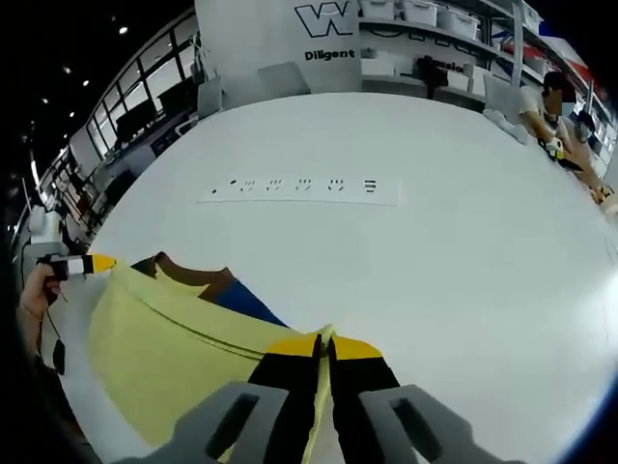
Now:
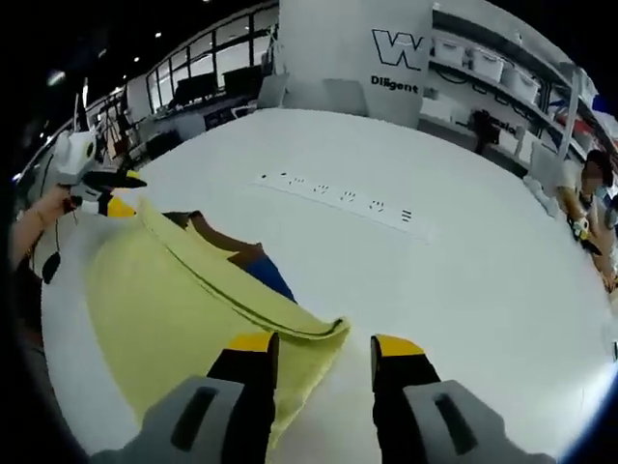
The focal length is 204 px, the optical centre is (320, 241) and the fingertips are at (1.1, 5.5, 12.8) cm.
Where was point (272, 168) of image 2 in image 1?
[221, 180]
